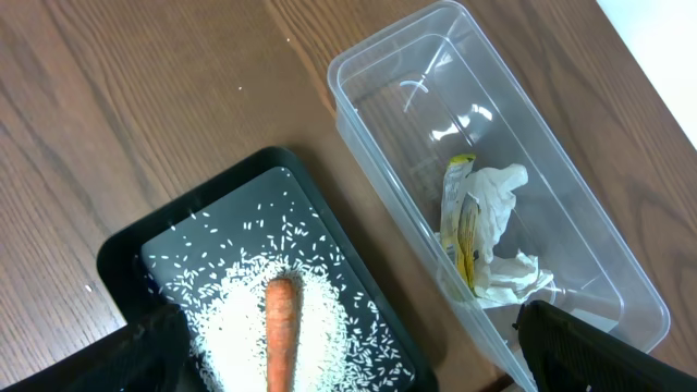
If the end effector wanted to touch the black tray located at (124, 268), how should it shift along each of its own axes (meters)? 0.202 meters to the left; 0.124 meters down; 0.182 meters forward
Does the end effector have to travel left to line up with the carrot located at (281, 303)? yes
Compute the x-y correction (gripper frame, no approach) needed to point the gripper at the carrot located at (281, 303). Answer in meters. 0.060 meters to the left; 0.149 meters down
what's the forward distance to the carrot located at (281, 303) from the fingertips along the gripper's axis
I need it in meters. 0.167 meters
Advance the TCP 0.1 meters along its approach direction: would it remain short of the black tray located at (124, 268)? yes
